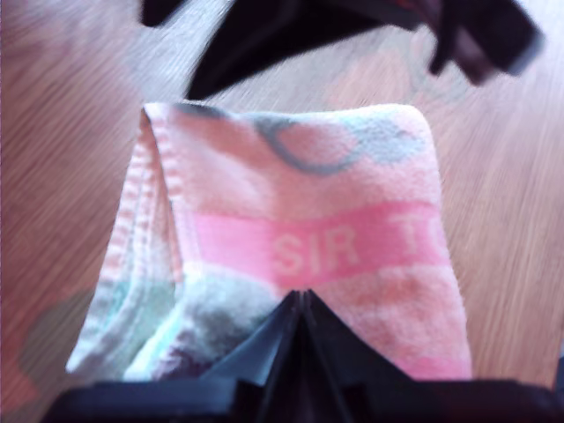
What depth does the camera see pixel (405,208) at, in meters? about 0.141 meters
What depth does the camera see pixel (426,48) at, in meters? about 0.243 meters
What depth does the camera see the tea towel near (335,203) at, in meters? about 0.141 meters
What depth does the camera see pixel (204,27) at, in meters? about 0.232 meters
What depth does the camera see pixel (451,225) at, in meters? about 0.180 meters
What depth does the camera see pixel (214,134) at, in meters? about 0.144 meters
